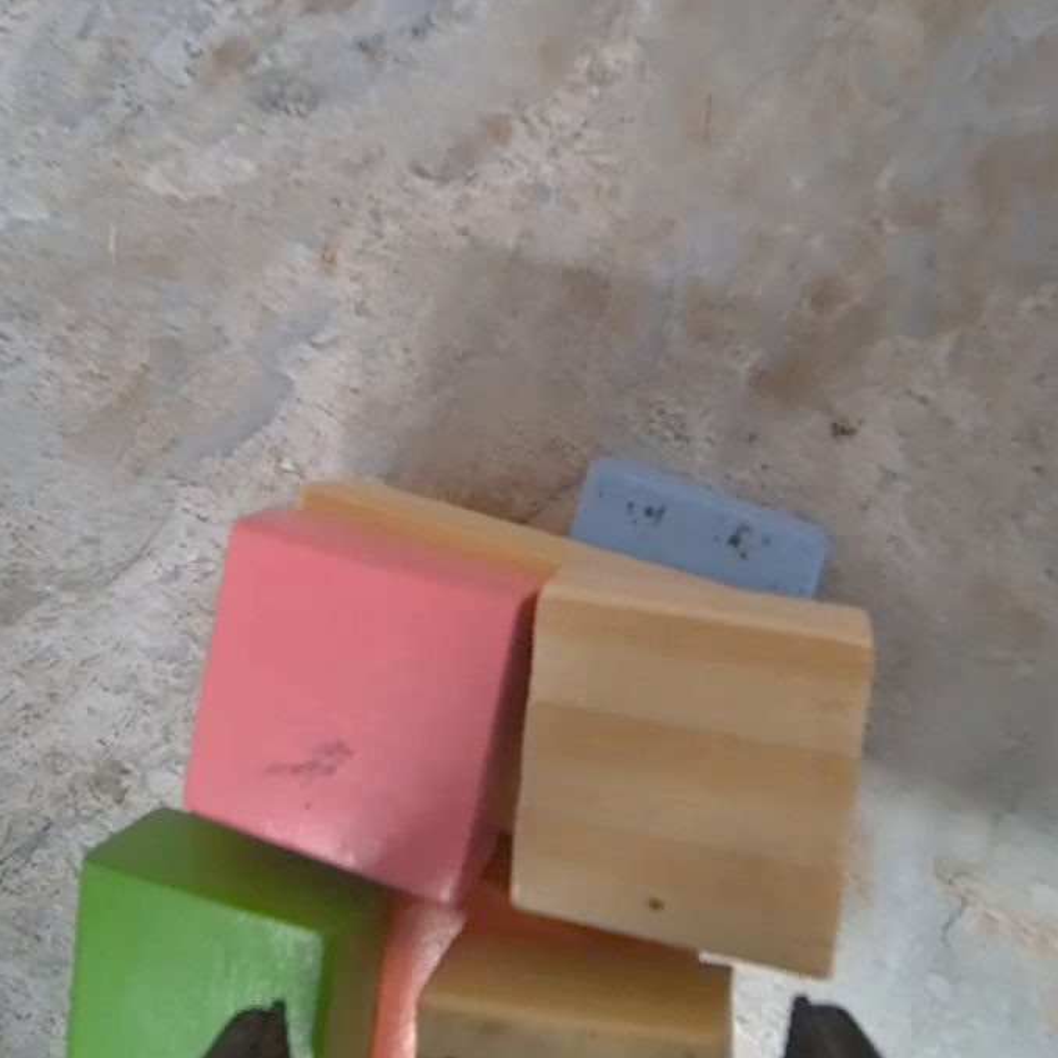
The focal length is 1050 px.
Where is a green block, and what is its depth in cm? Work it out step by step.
Pixel: (217, 927)
Opposite edges: (73, 992), (371, 1032)
Size in the image = sqrt((371 - 73)^2 + (1032 - 992)^2) = 301 px
True size ≈ 3.2 cm
Depth = focal length * true size / size in the image = 1050 * 3.2 / 301 = 11.2 cm
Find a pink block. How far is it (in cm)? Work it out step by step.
Pixel: (362, 681)
Opposite edges: (312, 856), (407, 542)
Size in the image = sqrt((407 - 312)^2 + (856 - 542)^2) = 328 px
True size ≈ 3.0 cm
Depth = focal length * true size / size in the image = 1050 * 3.0 / 328 = 9.6 cm
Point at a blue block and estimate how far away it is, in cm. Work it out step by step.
Pixel: (654, 518)
Opposite edges: (583, 496), (824, 565)
Size in the image = sqrt((824 - 583)^2 + (565 - 496)^2) = 251 px
True size ≈ 2.9 cm
Depth = focal length * true size / size in the image = 1050 * 2.9 / 251 = 12.1 cm
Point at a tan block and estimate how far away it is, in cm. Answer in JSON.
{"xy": [571, 1038], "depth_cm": 9.8}
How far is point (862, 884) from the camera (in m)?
0.135
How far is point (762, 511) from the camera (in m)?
0.127
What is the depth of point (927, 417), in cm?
13.0
